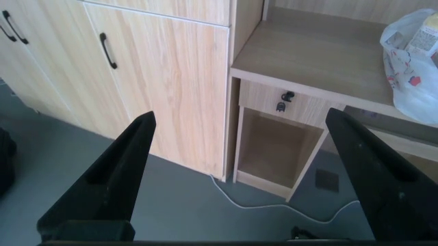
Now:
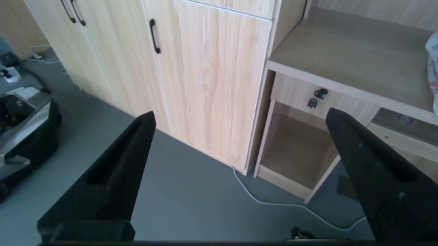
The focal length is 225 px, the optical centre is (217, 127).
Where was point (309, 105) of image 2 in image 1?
[278, 109]
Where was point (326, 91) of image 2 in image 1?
[292, 94]
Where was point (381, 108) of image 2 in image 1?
[346, 106]
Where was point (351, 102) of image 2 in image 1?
[318, 103]
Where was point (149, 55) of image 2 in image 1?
[105, 71]
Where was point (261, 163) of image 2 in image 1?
[238, 168]
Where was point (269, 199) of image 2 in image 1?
[251, 203]
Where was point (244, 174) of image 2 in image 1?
[223, 181]
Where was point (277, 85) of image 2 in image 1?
[243, 92]
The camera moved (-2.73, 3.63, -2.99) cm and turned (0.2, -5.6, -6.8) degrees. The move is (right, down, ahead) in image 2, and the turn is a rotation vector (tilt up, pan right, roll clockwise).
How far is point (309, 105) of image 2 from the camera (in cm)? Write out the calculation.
Match in image 1: (278, 109)
Lens distortion: small
Corrected for the turn = (278, 109) rotated by (-0.2, 5.6, 6.8) degrees = (304, 118)
Parallax in y = 118 - 105 = 13 px
Pixels from centre = 118 - 127 = -9 px
Depth = (focal length × move down - pixels from centre × move ahead) / parallax = (225 × 3.63 - (-9) × (-2.99)) / 13 = (816.75 - 26.91) / 13 = 789.84 / 13 = 60.8 cm
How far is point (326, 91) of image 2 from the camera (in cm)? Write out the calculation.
Match in image 1: (292, 94)
Lens distortion: small
Corrected for the turn = (292, 94) rotated by (-0.2, 5.6, 6.8) degrees = (321, 104)
Parallax in y = 104 - 91 = 13 px
Pixels from centre = 104 - 127 = -23 px
Depth = (focal length × move down - pixels from centre × move ahead) / parallax = (225 × 3.63 - (-23) × (-2.99)) / 13 = (816.75 - 68.77) / 13 = 747.98 / 13 = 57.5 cm
